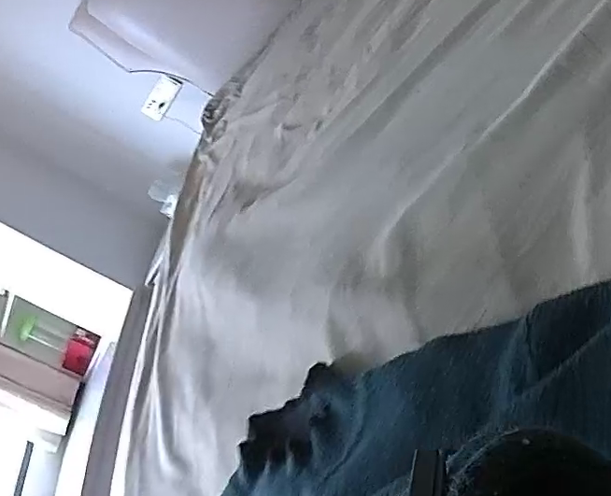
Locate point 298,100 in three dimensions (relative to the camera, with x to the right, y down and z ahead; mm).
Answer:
(-20, -252, 984)

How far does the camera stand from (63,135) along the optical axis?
7.625 feet

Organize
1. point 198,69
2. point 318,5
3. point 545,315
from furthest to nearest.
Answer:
point 198,69 → point 318,5 → point 545,315

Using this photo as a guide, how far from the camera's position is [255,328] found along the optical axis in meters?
0.57

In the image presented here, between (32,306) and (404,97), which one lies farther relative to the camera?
(32,306)

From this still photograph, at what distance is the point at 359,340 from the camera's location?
0.38 metres

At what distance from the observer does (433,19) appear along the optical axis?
0.60 meters

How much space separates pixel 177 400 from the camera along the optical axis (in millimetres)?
720

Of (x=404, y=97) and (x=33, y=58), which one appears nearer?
(x=404, y=97)

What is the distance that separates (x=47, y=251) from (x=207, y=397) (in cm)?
186.4

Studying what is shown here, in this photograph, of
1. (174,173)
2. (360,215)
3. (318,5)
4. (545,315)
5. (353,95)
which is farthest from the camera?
(174,173)

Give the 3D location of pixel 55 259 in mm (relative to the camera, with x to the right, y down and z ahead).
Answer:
(-1030, 14, 2229)

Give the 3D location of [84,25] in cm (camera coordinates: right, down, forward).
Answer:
(-84.2, -80.9, 191.8)

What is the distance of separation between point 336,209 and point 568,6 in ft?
0.89

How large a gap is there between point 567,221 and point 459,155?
13.7 centimetres

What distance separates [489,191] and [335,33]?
81.5cm

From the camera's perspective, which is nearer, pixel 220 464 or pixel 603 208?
pixel 603 208

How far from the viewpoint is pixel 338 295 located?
0.44 metres

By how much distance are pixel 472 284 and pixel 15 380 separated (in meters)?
2.85

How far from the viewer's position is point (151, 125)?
7.491ft

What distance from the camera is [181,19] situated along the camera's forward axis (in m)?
1.83

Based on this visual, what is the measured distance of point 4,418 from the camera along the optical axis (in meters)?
2.64

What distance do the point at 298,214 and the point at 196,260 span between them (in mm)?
411
